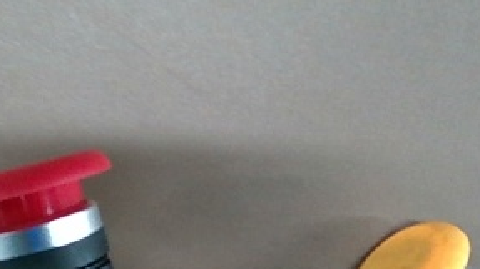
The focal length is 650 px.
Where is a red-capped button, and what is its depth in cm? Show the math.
Pixel: (30, 196)
Edges: (20, 168), (34, 227)
Span in pixels = √((34 − 20)² + (227 − 168)²) = 61 px
Actual span ≈ 1.3 cm
Distance from the camera = focal length × actual span ÷ span in pixels = 650 × 1.3 ÷ 61 = 13.9 cm
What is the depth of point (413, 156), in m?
0.207
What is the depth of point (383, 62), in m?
0.200
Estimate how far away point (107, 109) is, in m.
0.200
